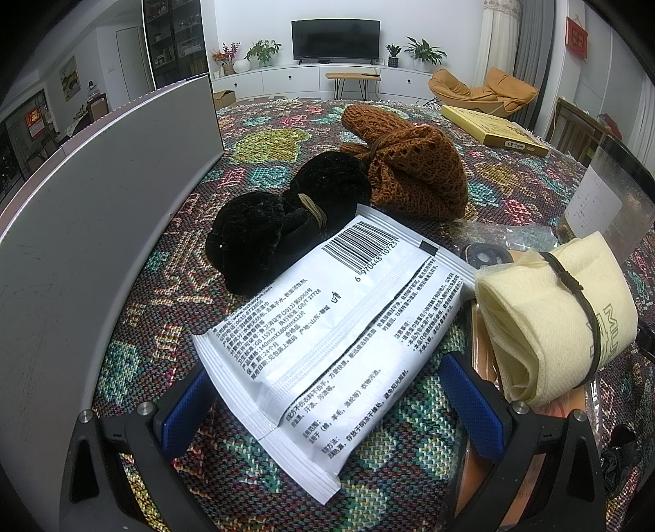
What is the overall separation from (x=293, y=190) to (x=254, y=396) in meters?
0.116

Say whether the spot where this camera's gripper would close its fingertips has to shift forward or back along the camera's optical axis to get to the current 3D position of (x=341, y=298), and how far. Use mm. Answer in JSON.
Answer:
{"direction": "back", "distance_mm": 21}

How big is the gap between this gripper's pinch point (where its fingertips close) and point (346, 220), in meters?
0.075

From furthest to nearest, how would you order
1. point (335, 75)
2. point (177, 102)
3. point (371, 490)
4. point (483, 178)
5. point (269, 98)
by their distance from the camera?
point (269, 98)
point (335, 75)
point (483, 178)
point (177, 102)
point (371, 490)

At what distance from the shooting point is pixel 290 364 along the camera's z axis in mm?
92

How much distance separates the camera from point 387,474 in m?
0.084

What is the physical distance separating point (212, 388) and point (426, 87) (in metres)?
2.923

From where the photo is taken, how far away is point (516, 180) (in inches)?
9.02

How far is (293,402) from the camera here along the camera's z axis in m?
0.084

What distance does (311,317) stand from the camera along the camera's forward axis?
0.105 meters

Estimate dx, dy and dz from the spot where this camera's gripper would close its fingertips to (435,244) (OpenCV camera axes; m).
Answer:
(0.058, -0.055, 0.001)

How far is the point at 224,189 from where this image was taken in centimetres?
20.3

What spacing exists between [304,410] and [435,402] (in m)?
0.064

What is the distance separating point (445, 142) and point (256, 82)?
2.943 meters

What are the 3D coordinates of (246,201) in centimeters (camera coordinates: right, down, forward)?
(-4.4, -4.2, 12.2)

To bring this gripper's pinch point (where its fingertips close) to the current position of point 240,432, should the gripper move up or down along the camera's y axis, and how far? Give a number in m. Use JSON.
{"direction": "down", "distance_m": 0.034}

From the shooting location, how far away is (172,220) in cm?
18.3

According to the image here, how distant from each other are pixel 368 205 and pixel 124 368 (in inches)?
7.33

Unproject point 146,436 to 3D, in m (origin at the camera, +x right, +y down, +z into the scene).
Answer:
(-0.054, 0.046, 0.049)

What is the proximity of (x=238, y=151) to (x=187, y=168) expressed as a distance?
0.085m

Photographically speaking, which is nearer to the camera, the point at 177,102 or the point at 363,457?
the point at 363,457

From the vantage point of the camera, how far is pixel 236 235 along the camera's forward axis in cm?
10.7

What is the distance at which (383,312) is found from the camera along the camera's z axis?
105 mm

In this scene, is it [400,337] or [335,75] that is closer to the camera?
[400,337]

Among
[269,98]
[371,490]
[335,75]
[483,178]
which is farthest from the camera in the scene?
[269,98]

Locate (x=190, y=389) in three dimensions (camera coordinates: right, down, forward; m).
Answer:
(-0.053, 0.041, 0.079)
